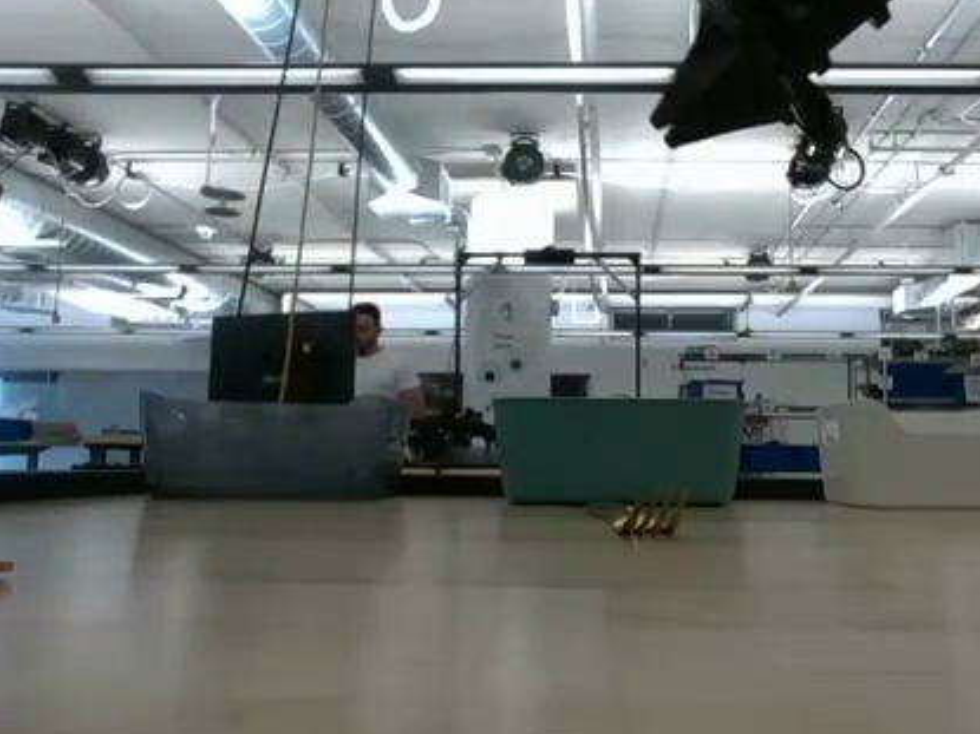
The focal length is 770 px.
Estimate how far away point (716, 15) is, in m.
0.440
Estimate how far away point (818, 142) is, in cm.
51.5
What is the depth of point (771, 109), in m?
0.478
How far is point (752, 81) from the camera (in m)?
0.488
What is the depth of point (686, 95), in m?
0.464
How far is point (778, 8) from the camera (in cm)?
44.0
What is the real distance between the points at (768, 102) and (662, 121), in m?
0.067
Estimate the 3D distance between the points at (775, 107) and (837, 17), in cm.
5.9
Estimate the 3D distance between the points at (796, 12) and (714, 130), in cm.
8.3
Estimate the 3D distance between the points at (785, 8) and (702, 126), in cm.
8.2
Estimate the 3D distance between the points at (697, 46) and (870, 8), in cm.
10.0
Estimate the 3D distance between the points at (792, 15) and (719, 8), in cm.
4.2
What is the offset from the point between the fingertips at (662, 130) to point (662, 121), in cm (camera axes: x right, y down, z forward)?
-0.1, -0.1, -1.6
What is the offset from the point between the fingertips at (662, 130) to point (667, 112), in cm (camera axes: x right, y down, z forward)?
0.1, -0.6, -1.8
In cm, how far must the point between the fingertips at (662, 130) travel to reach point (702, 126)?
2.6
